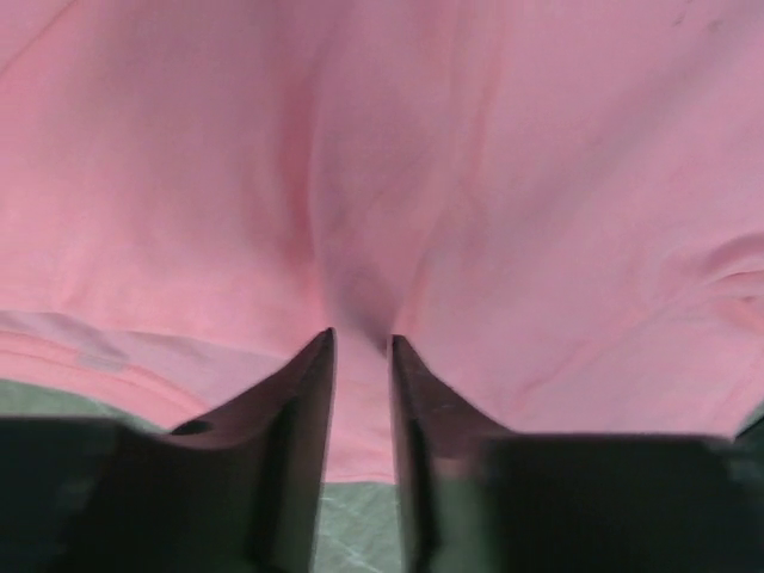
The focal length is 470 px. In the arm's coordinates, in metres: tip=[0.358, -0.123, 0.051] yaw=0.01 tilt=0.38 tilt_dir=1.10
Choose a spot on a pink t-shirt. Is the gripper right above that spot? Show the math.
Pink t-shirt: at (516, 185)
Where the gripper would land: (347, 280)
Error right in the image ≈ 0.064 m
Error up in the image ≈ 0.035 m
Image right, in the arm's axes = (cos(yaw), sin(yaw)) = (cos(0.01), sin(0.01)) = (1.000, 0.010)
Image up, in the arm's axes = (-sin(yaw), cos(yaw)) = (-0.010, 1.000)
Move = error right * image right + error up * image up = 0.064 * (1.000, 0.010) + 0.035 * (-0.010, 1.000) = (0.064, 0.036) m
Goal = tip + move = (0.358, -0.123) + (0.064, 0.036) = (0.422, -0.087) m
Length of the move = sqrt(0.064^2 + 0.036^2) = 0.073 m
Lined up (within 0.02 m)? 0.073 >= 0.02, so no
